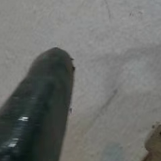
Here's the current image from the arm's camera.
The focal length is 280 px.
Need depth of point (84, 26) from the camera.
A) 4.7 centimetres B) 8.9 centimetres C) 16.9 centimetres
C
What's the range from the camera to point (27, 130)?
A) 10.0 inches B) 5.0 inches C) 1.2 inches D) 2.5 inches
D
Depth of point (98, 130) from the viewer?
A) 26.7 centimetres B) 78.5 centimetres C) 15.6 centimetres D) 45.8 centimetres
C
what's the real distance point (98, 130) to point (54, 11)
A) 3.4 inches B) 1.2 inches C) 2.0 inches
A
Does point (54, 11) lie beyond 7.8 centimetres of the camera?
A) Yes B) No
A
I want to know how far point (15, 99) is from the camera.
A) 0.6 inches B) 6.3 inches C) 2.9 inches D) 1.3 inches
C
